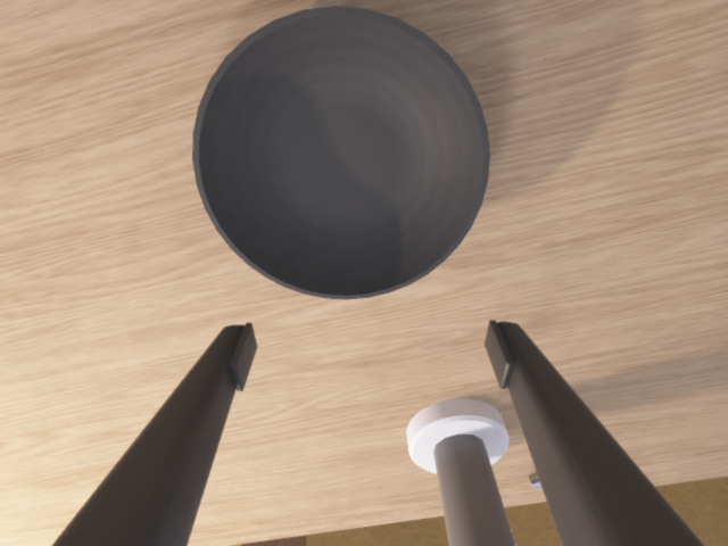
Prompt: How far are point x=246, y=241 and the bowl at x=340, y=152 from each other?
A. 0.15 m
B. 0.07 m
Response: B.

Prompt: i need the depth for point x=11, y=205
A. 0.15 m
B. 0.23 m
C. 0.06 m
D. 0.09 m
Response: B.

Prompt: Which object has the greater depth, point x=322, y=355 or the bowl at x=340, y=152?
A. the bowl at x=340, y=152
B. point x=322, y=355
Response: B.

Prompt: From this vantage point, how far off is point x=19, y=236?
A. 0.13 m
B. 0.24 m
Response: B.

